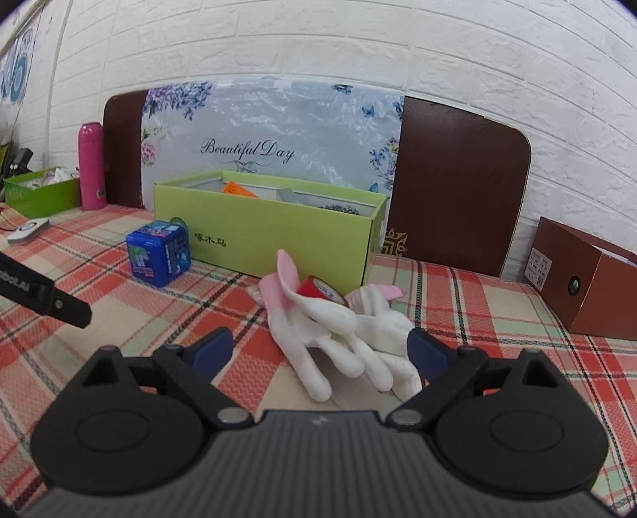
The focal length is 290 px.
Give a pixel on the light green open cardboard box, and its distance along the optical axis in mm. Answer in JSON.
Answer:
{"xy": [278, 243], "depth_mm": 299}

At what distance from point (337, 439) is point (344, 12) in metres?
0.53

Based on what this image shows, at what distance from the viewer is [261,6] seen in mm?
371

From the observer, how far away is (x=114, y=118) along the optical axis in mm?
489

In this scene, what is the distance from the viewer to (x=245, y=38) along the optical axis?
400 millimetres

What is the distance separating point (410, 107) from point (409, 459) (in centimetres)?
43.2

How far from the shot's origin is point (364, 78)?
1.287 feet

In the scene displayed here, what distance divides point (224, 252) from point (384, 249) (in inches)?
9.70

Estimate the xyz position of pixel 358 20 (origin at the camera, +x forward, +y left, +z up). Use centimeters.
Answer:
(35.5, -6.2, 37.7)

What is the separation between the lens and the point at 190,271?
0.32 metres

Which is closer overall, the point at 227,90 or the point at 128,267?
the point at 128,267

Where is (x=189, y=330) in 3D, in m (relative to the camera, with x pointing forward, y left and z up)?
(0.231, 0.111, -0.062)

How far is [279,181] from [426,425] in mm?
424

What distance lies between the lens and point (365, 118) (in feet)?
1.29

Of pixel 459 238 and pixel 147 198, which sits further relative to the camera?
pixel 147 198

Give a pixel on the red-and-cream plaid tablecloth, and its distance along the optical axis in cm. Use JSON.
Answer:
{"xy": [477, 302], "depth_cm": 32.5}

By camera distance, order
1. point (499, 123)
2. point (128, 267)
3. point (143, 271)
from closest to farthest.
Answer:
point (143, 271) < point (128, 267) < point (499, 123)

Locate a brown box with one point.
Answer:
(585, 279)

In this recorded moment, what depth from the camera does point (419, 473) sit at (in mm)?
39

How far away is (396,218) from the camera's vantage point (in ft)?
1.43
